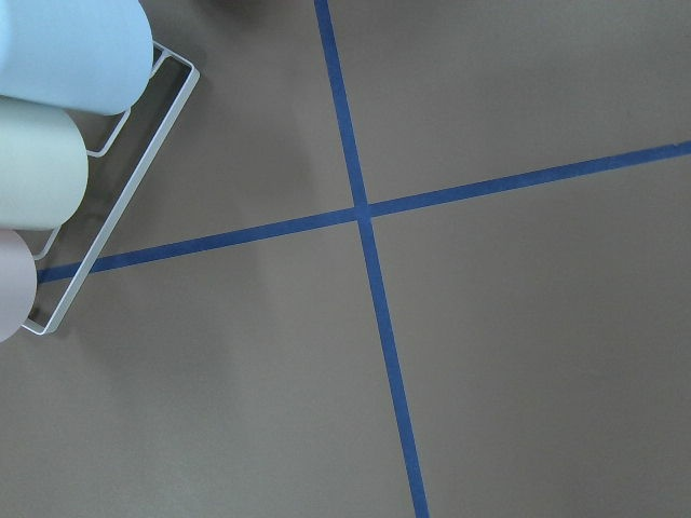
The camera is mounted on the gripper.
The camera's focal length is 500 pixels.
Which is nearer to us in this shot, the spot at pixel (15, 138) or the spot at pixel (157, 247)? The spot at pixel (15, 138).
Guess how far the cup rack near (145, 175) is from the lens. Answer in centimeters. 37.3 centimeters from the camera.
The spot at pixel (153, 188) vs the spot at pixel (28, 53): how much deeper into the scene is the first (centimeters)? Depth difference is 14.7 centimeters.
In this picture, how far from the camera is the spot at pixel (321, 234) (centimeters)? 37.1 centimeters.
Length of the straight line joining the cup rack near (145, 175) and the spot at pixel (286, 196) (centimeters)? About 10.7 centimeters apart.
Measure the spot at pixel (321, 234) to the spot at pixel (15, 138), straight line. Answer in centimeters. approx 19.5 centimeters
